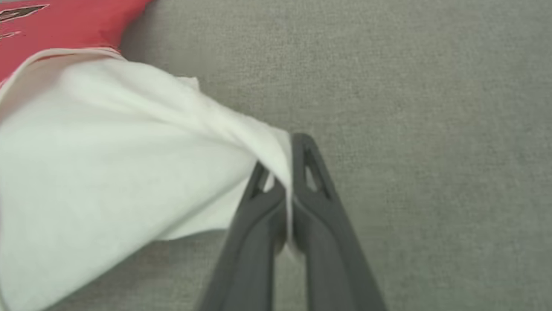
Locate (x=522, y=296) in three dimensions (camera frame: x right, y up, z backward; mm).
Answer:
(111, -64, -164)

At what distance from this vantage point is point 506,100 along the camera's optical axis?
204 millimetres

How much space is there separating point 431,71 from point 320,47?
7.1cm

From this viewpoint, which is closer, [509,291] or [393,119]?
[509,291]

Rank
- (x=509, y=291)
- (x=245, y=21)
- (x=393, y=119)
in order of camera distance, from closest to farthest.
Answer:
(x=509, y=291), (x=393, y=119), (x=245, y=21)

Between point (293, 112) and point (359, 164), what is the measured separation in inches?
1.90

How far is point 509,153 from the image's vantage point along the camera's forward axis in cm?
19.0

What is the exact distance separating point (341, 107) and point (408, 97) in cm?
4.0

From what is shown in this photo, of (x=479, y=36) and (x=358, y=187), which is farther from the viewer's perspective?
(x=479, y=36)

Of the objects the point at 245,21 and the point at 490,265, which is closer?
the point at 490,265

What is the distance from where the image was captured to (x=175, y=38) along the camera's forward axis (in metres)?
0.248

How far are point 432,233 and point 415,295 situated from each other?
0.030 metres

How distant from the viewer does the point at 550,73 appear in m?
0.211

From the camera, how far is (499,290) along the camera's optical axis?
0.165m

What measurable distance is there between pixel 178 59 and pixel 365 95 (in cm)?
12.4

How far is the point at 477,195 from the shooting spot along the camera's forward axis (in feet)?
0.599

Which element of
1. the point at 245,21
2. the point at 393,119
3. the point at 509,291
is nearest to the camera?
the point at 509,291

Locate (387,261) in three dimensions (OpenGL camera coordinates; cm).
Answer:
(5.3, -5.0, -17.4)

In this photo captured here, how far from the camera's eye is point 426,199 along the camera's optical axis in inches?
7.23

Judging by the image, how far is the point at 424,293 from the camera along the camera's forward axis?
16.7cm

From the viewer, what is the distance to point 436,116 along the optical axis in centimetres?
20.2

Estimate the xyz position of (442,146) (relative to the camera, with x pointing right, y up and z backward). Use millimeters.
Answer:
(90, 5, -194)

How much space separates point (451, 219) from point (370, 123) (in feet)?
0.212
